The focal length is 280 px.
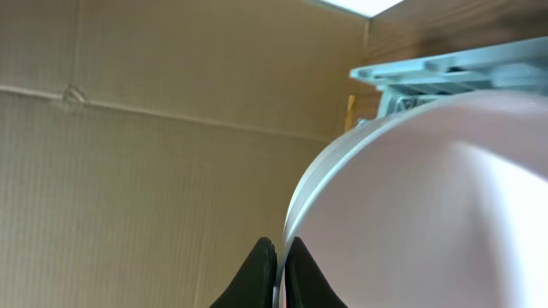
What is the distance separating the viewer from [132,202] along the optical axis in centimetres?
40.6

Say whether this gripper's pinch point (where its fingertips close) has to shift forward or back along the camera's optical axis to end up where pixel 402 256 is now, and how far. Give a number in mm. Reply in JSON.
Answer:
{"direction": "forward", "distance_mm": 33}

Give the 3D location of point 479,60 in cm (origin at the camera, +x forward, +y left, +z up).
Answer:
(18.1, -13.4, 6.2)

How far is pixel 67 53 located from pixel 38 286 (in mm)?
323

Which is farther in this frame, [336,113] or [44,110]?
[336,113]

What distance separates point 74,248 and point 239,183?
0.25 meters

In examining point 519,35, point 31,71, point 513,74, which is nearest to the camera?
point 513,74

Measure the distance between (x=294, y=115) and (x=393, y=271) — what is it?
358 millimetres

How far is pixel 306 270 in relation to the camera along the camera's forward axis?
69mm

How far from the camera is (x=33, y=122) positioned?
0.36 metres

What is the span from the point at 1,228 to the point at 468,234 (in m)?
0.51

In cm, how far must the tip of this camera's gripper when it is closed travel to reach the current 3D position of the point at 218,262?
40.4

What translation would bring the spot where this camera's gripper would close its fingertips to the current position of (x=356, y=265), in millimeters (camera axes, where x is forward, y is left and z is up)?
(27, -37, -15)

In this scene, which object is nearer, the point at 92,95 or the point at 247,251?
the point at 92,95

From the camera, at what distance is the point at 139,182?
15.96 inches

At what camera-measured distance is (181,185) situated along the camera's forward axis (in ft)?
1.39

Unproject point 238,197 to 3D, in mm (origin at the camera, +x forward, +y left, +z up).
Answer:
(454, 61, -69)

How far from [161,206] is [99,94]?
18.0 cm

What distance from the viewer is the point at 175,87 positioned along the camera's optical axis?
406 mm

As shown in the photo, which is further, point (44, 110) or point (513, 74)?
point (44, 110)

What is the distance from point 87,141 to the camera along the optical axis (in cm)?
38.0

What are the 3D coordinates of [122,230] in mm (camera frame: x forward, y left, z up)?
(406, 227, -112)

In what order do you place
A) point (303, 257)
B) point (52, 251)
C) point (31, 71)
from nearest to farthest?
point (303, 257) < point (31, 71) < point (52, 251)

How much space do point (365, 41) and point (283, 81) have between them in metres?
0.17

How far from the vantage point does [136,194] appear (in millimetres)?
406

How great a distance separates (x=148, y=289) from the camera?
43.0cm

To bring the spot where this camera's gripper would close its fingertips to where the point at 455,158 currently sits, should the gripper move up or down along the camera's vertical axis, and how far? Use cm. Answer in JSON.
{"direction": "up", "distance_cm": 3.2}
